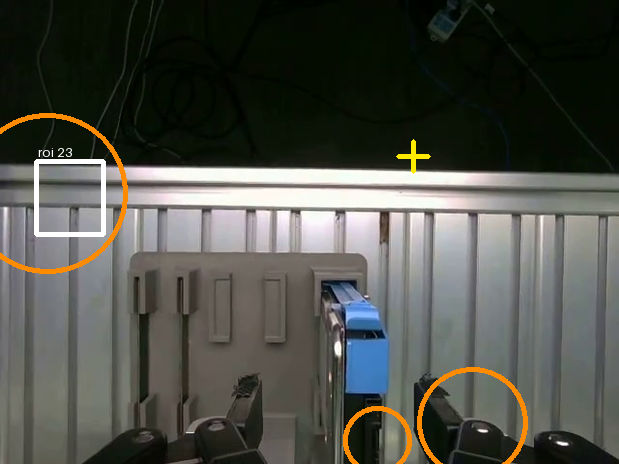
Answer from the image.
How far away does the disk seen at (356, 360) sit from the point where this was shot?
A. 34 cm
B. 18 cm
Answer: B
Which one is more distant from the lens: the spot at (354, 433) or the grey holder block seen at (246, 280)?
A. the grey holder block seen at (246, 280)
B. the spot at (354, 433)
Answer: A
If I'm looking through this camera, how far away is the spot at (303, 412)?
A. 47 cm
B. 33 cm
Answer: B
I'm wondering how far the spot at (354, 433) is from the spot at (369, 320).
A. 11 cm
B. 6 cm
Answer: B
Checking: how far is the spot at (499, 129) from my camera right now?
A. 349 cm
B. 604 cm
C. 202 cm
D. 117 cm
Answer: D
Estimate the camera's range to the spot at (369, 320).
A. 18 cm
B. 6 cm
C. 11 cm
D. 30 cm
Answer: A
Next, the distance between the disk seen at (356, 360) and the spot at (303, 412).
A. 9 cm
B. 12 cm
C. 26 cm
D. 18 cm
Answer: D
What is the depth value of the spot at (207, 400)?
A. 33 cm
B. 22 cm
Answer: A
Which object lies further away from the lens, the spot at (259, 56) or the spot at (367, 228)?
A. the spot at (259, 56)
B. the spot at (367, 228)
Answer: A
